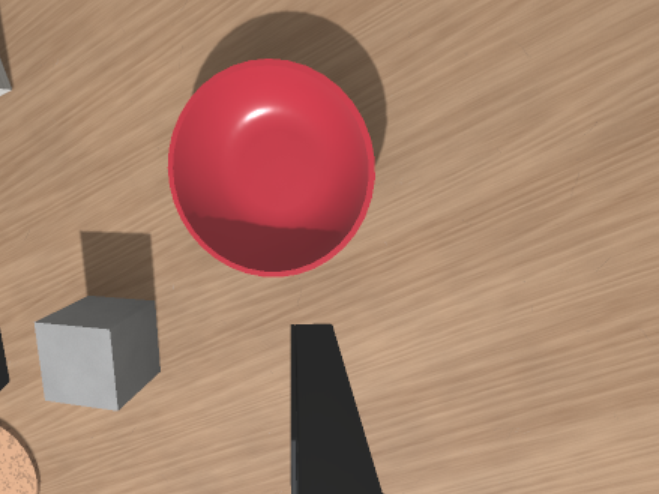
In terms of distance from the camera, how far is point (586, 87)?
0.780 feet

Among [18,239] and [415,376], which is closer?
[415,376]

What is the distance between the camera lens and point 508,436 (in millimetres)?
280

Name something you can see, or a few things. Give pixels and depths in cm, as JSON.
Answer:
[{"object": "bowl", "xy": [270, 167], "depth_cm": 26.5}, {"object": "block", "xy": [98, 352], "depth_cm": 25.7}]

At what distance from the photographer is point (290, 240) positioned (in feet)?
0.872

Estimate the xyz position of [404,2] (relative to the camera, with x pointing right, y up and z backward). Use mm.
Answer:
(35, 117, -241)

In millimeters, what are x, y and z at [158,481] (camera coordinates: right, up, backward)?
(-119, -163, -330)

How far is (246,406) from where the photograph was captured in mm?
305

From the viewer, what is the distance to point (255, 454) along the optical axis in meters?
0.311

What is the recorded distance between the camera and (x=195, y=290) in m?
0.294

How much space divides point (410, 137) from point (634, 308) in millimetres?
137

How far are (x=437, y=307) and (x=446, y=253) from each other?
30mm

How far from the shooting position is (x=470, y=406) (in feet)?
0.919

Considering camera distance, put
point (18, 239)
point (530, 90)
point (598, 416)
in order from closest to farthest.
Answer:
1. point (530, 90)
2. point (598, 416)
3. point (18, 239)

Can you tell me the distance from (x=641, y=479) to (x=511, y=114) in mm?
201

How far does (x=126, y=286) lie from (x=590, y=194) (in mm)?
262

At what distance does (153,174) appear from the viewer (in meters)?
0.282

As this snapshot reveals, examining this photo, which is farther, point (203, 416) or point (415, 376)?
point (203, 416)
